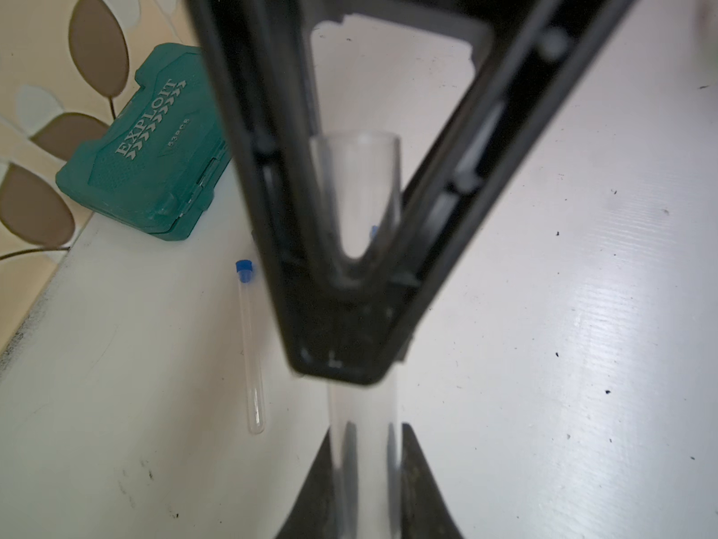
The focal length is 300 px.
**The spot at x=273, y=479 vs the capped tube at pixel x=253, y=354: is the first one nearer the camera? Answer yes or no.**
Yes

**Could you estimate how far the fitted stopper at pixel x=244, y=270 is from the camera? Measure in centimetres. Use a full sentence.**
In camera coordinates, the fitted stopper at pixel x=244, y=270 has a depth of 32.7 centimetres.

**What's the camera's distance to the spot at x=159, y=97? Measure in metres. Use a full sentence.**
The z-distance from the camera to the spot at x=159, y=97 is 0.397 metres.

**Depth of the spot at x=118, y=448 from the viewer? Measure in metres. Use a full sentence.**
From the viewpoint of this photo, the spot at x=118, y=448 is 0.302 metres away.

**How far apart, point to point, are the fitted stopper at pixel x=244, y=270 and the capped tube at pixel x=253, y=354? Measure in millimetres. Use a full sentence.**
The vector from the fitted stopper at pixel x=244, y=270 to the capped tube at pixel x=253, y=354 has a length of 84 millimetres.

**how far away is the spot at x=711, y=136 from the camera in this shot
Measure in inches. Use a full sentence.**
The camera is separated from the spot at x=711, y=136 by 10.5 inches.

